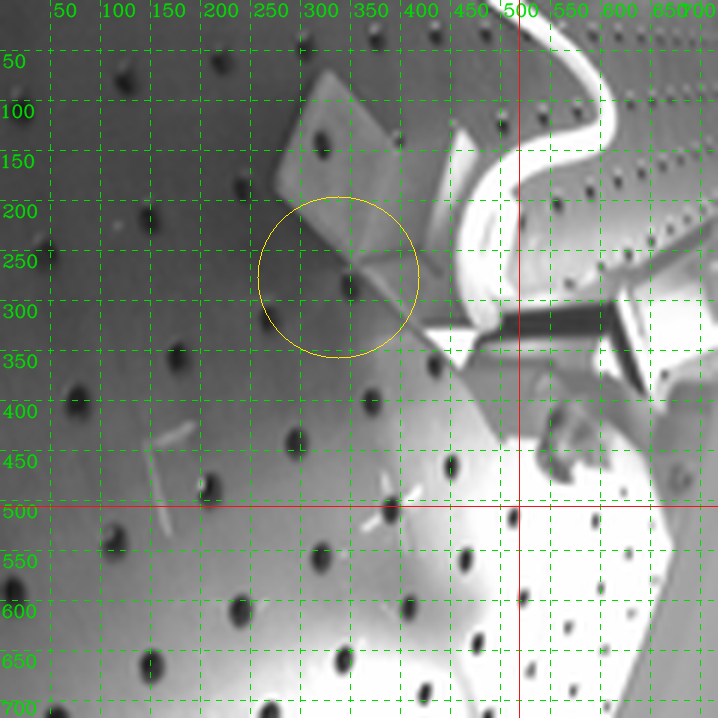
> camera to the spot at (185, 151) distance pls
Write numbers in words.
thirteen centimetres
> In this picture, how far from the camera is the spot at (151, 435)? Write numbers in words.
thirteen centimetres
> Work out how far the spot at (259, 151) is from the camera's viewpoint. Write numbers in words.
fourteen centimetres
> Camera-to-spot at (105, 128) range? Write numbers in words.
twelve centimetres
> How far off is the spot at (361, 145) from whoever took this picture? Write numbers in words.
sixteen centimetres
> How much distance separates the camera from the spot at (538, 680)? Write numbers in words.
twenty-one centimetres
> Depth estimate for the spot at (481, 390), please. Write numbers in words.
fifteen centimetres
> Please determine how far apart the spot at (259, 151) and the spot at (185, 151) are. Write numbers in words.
two centimetres
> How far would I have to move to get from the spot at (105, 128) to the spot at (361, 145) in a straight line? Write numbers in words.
seven centimetres
